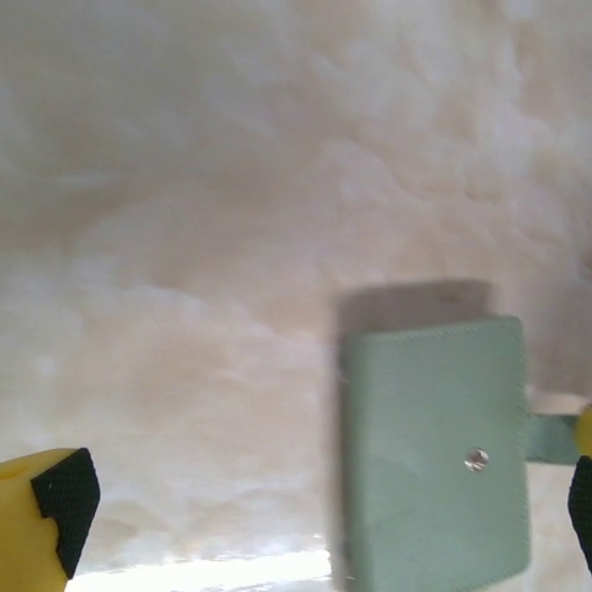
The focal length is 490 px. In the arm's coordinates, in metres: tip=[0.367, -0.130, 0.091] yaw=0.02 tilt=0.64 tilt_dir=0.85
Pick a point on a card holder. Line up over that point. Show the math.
Card holder: at (437, 450)
Going straight down, the gripper lands at: (229, 401)
Offset right in the image ≈ 0.079 m
Offset up in the image ≈ -0.024 m
Image right, in the arm's axes = (cos(yaw), sin(yaw)) = (cos(0.02), sin(0.02)) = (1.000, 0.020)
Image up, in the arm's axes = (-sin(yaw), cos(yaw)) = (-0.020, 1.000)
Move = offset right × image right + offset up × image up = 0.079 × (1.000, 0.020) + (-0.024) × (-0.020, 1.000) = (0.079, -0.022) m
Goal = tip + move = (0.367, -0.130) + (0.079, -0.022) = (0.446, -0.152) m
Length of the move = √(0.079² + (-0.022)²) = 0.082 m
Lined up before moving (within 0.02 m)? 0.082 ≥ 0.02, so no
